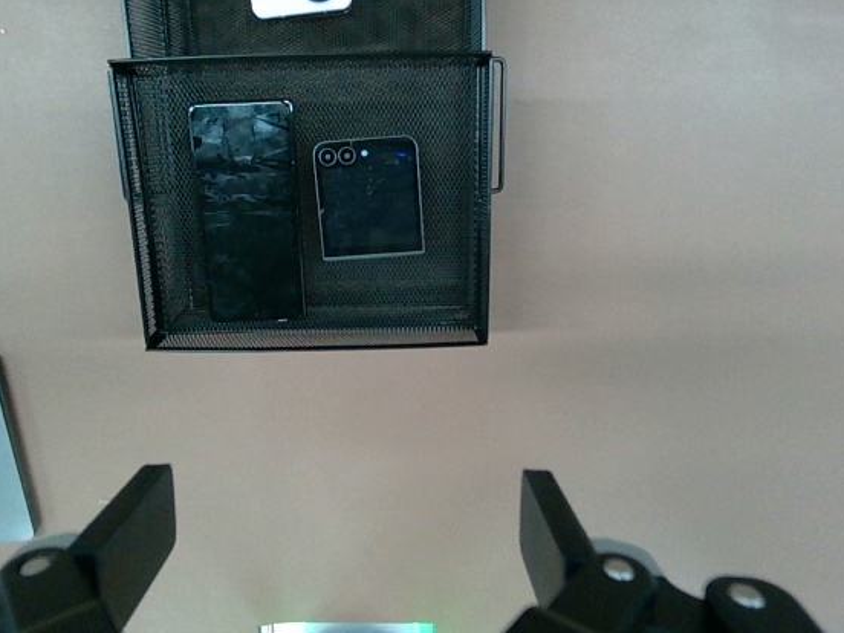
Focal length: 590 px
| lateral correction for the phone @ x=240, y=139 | Left 0.090 m |
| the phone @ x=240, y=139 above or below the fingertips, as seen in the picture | Above |
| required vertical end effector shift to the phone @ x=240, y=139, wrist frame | Up 0.119 m |
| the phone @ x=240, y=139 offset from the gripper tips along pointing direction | 0.256 m |
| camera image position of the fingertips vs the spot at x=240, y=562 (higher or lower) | Higher |
